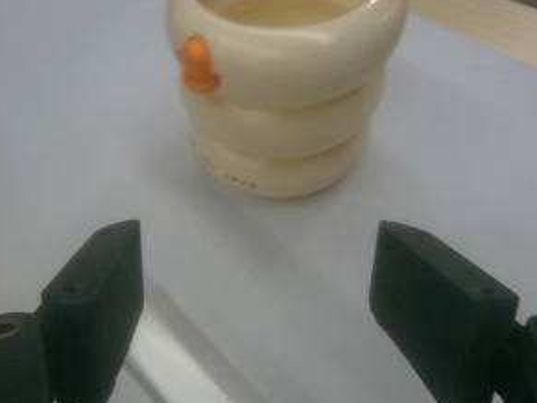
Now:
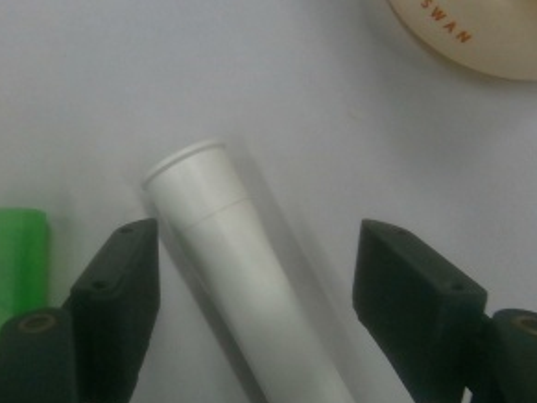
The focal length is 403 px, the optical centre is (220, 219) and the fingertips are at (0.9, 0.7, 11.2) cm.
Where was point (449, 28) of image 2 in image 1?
[243, 183]
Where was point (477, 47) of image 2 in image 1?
[265, 187]
